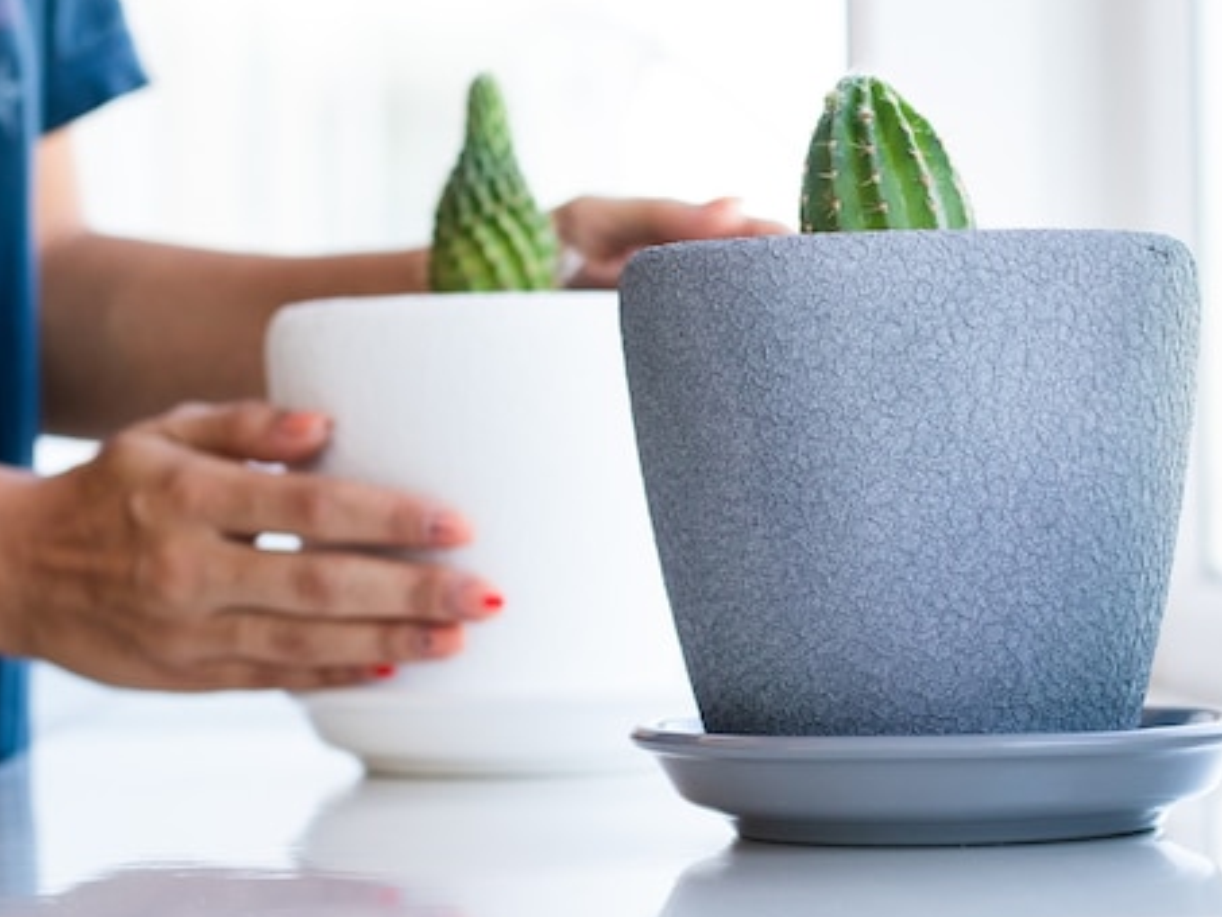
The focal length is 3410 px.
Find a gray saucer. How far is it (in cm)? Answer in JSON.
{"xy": [953, 778], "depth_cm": 98.5}
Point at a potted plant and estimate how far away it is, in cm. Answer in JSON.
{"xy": [511, 470], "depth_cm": 126.3}
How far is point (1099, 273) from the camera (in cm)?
100.5
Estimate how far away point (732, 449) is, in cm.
101.9
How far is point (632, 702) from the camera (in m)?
1.274
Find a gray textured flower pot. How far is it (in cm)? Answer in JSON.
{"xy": [913, 473], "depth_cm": 100.1}
